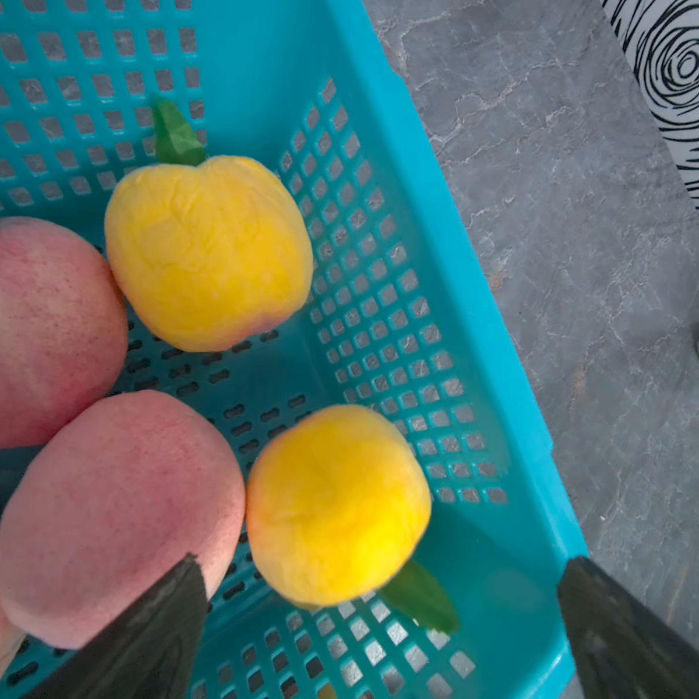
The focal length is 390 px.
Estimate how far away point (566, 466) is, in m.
0.28
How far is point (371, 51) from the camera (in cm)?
13.8
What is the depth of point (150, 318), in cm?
14.2
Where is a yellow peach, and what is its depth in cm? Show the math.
Pixel: (338, 505)
Endpoints: (252, 552), (431, 510)
Apparent span = √((431 − 252)² + (552 − 510)²) = 184 px
Real span ≈ 6.9 cm
Distance = focal length × real span / apparent span = 390 × 6.9 / 184 = 14.6 cm
